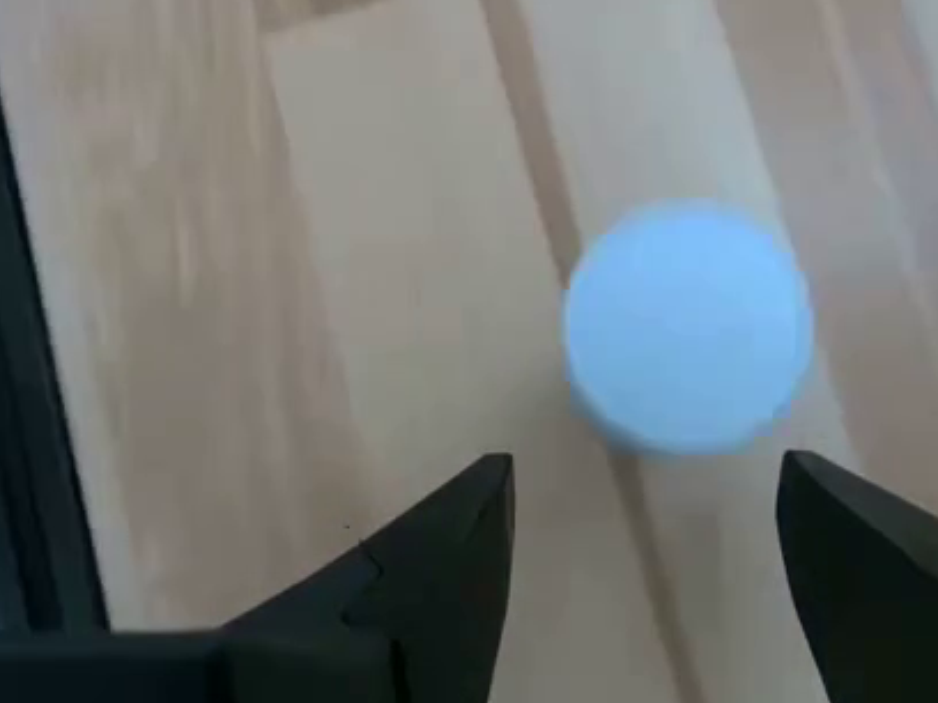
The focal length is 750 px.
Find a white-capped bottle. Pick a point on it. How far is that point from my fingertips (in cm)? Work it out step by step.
Where the fingertips would meet: at (653, 484), depth ≈ 10.9 cm
White-capped bottle: at (686, 329), depth ≈ 7.8 cm
Ahead = object depth − fingertip depth = 7.8 − 10.9 = -3.1 cm
Right of the fingertips ≈ 0.0 cm
Down from the fingertips ≈ -2.1 cm
Straight-line distance = √(ahead² + right² + down²) = √((-3.1)² + 0.0² + (-2.1)²) = 3.7 cm
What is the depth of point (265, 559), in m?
0.14
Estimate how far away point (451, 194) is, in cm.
14.5
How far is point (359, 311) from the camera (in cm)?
14.3
